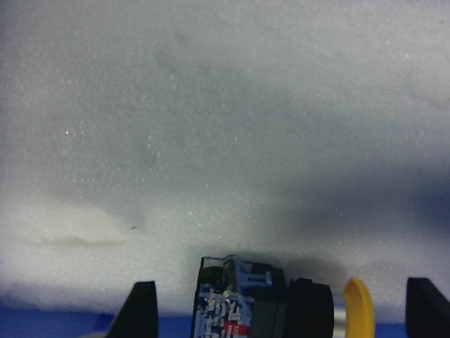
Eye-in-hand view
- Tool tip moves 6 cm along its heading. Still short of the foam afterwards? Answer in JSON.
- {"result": false}
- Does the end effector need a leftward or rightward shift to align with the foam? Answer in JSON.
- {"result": "left"}
